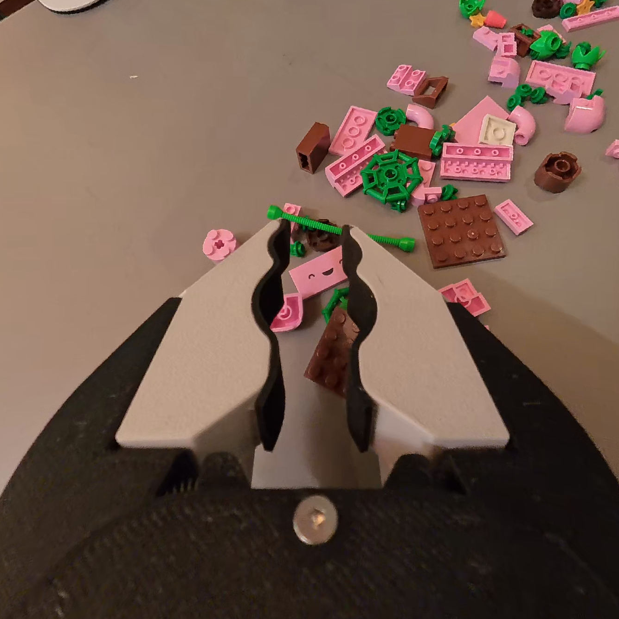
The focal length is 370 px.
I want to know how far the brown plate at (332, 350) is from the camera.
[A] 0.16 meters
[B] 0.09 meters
A
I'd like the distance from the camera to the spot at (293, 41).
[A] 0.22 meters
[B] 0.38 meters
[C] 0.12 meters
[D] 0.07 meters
A
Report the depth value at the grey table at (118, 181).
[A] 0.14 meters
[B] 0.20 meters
B
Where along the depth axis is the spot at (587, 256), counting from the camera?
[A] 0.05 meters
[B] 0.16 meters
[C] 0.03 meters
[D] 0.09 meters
B
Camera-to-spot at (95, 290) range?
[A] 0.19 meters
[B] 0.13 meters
A
